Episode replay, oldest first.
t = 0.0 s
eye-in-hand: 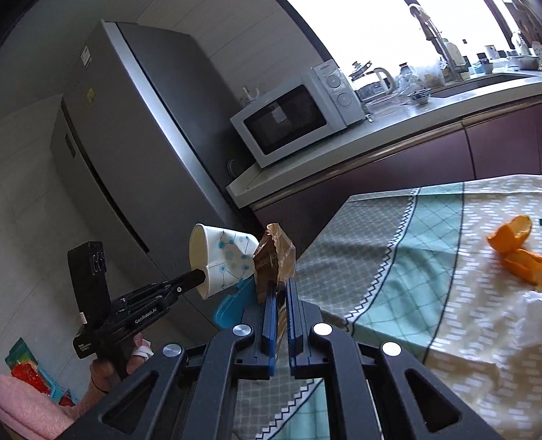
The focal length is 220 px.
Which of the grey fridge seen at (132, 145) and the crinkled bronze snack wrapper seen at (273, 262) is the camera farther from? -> the grey fridge
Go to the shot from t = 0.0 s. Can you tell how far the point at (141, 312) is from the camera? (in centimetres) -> roughly 16.5 centimeters
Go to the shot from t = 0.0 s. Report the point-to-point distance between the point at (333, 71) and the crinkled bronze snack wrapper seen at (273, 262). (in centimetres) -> roughly 75.9 centimeters
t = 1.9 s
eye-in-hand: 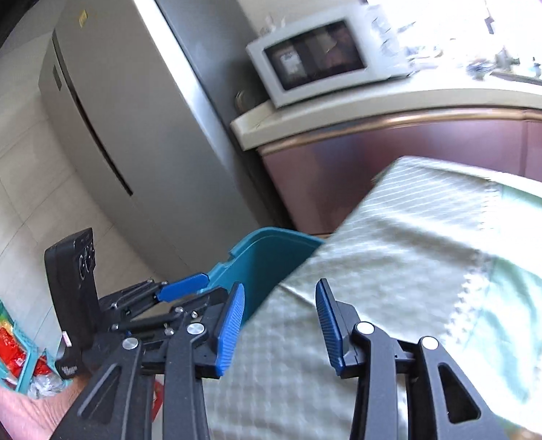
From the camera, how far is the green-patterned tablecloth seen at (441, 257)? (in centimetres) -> roughly 15.4 centimeters
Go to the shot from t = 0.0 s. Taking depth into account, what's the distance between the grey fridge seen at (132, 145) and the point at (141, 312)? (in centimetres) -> roughly 68.4 centimeters
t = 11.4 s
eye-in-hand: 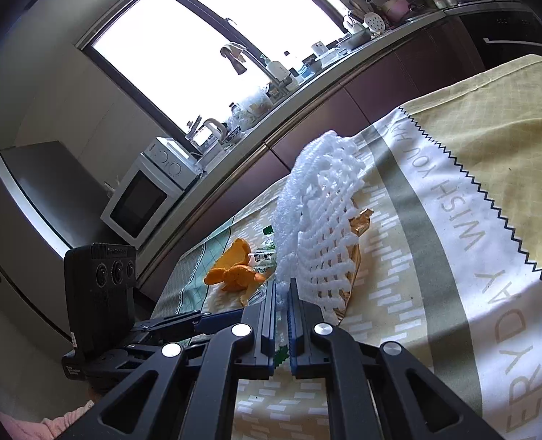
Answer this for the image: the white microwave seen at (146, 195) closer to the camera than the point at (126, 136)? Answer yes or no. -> yes
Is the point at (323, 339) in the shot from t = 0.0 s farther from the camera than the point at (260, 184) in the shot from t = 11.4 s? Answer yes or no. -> no
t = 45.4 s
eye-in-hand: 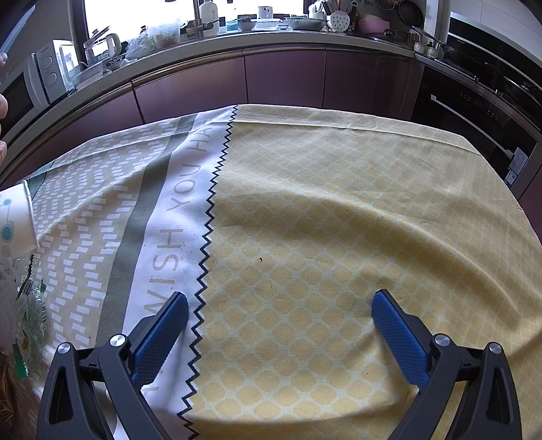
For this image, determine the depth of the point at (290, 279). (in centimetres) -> roughly 12.0 centimeters
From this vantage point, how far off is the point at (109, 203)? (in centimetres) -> roughly 16.3 centimeters
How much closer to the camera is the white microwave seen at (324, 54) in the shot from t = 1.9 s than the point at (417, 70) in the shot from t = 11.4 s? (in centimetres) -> 14.6 centimeters
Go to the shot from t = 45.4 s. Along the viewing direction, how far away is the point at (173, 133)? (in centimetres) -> roughly 23.3 centimeters
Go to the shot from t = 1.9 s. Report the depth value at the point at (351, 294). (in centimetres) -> roughly 17.5 centimeters
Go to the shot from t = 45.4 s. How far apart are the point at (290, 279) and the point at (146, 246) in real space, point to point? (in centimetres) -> roughly 10.0 centimeters
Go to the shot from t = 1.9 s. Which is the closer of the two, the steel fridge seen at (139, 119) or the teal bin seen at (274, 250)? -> the teal bin
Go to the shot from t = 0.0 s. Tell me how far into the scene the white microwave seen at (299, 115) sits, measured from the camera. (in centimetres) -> roughly 73.0 centimeters
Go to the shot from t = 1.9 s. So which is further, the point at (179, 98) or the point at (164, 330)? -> the point at (179, 98)
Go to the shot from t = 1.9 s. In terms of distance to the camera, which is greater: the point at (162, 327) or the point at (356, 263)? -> the point at (356, 263)
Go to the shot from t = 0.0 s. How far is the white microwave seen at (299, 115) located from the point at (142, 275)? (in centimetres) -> roughly 111.0 centimeters
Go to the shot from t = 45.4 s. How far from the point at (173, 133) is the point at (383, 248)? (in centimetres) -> roughly 24.6 centimeters
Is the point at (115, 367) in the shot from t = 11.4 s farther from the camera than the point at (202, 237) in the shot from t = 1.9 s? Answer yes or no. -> no
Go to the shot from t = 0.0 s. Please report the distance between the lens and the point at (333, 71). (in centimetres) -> roughly 61.8 centimeters
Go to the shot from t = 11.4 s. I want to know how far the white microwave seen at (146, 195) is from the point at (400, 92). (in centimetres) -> roughly 111.3 centimeters
